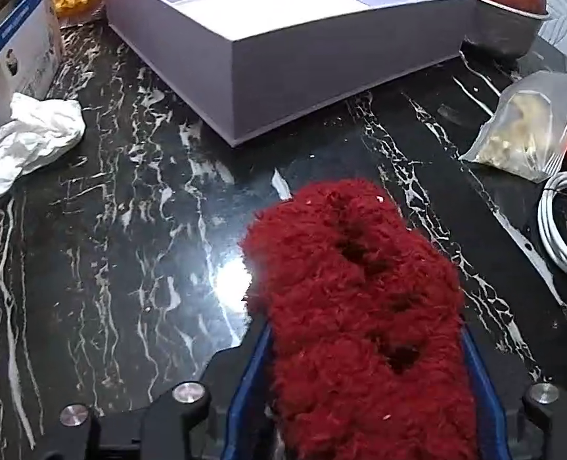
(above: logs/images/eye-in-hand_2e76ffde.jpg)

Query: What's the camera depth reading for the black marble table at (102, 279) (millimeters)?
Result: Seen from the camera, the black marble table at (102, 279) lies at a depth of 152mm.
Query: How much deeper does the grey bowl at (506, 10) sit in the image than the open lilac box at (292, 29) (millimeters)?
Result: The distance from the camera to the grey bowl at (506, 10) exceeds that to the open lilac box at (292, 29) by 72mm.
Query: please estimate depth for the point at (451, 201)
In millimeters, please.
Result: The camera sees the point at (451, 201) at a depth of 183mm.
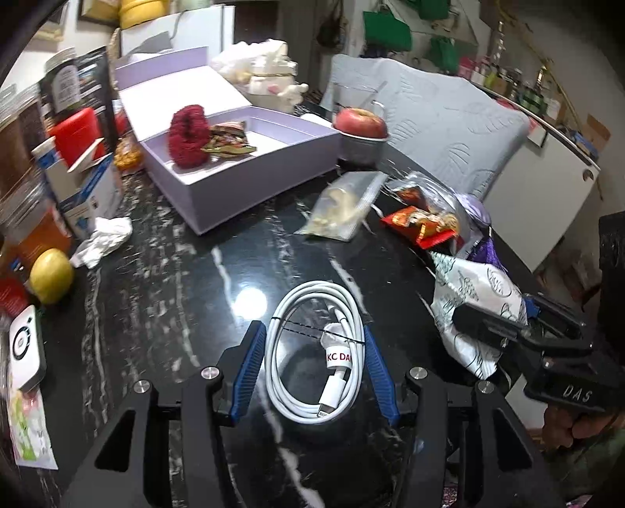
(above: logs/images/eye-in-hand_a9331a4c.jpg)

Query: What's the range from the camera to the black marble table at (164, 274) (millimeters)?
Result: As far as I can tell, the black marble table at (164, 274) is 188mm from the camera.
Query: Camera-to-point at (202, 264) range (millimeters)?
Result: From the lens, the point at (202, 264) is about 199mm away.
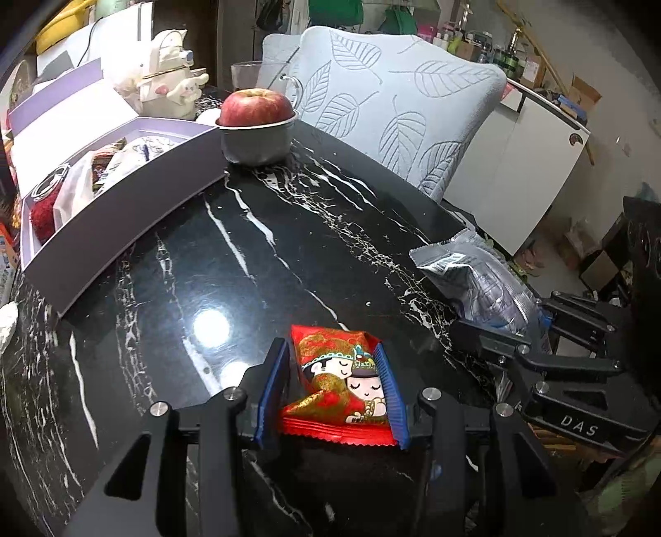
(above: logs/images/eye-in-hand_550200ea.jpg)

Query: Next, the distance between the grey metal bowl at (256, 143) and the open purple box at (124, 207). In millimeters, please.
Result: The actual distance between the grey metal bowl at (256, 143) and the open purple box at (124, 207) is close to 138mm.
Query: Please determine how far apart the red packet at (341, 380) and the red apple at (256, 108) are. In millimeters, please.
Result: The segment joining the red packet at (341, 380) and the red apple at (256, 108) has a length of 233mm.
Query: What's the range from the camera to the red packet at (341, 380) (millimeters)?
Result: The camera's distance to the red packet at (341, 380) comes out to 95mm.
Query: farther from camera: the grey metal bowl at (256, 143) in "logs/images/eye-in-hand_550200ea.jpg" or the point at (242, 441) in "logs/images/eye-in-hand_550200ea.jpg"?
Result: Comparing the grey metal bowl at (256, 143) in "logs/images/eye-in-hand_550200ea.jpg" with the point at (242, 441) in "logs/images/eye-in-hand_550200ea.jpg", the object at greater depth is the grey metal bowl at (256, 143) in "logs/images/eye-in-hand_550200ea.jpg".
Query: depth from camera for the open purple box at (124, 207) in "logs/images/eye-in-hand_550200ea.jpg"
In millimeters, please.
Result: As far as I can tell, the open purple box at (124, 207) in "logs/images/eye-in-hand_550200ea.jpg" is 147mm from the camera.
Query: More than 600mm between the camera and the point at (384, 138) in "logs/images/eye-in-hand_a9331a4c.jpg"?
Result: No.
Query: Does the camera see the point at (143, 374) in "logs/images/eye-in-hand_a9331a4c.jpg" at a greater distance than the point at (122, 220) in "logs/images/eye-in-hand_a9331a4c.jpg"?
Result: No.
